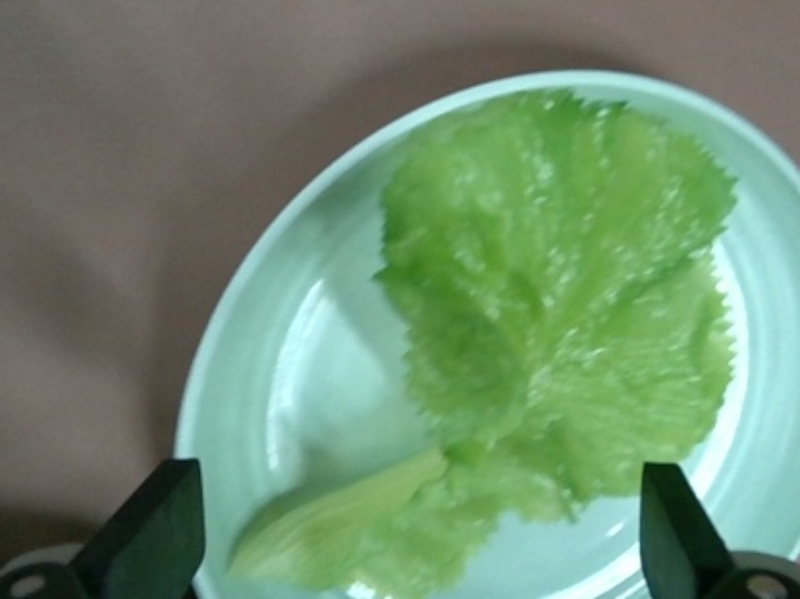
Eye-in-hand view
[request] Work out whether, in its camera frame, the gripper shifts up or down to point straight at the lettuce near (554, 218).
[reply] up
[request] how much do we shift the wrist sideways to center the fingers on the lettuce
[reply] right: 3cm
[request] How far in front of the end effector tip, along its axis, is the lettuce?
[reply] 4cm
